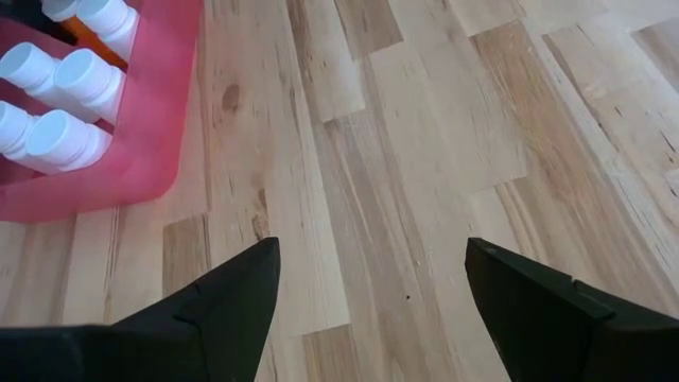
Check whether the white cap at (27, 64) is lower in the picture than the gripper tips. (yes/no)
No.
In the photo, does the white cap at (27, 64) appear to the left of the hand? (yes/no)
yes
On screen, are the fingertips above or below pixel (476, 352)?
The fingertips appear above pixel (476, 352) in the image.
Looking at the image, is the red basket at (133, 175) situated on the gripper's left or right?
Left, as far as I can tell.
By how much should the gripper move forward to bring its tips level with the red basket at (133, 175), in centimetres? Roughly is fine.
14 centimetres along the approach axis.
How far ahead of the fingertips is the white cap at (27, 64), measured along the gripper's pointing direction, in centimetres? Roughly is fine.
20 centimetres forward.
